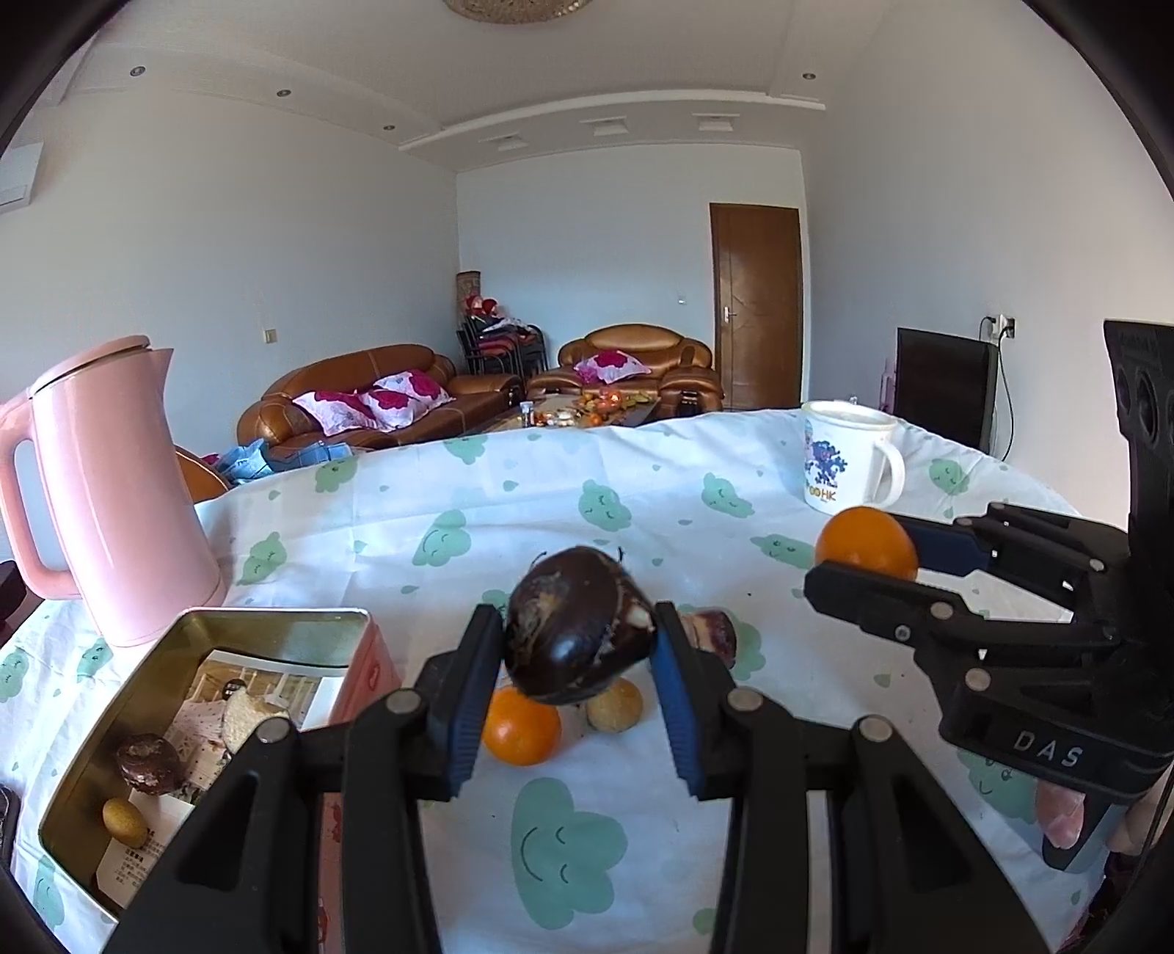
How broad is the dark purple-brown fruit near (580,635)? Roughly is fine.
~4 cm
What's the range from the camera to the white mug near (844,456)? Roughly is fine.
~35 cm
Find the depth of the tablecloth near (566,859). Roughly is fine.
~13 cm
So which is further, the pale round fruit near (615,705) or the dark purple-brown fruit near (580,635)?
The pale round fruit
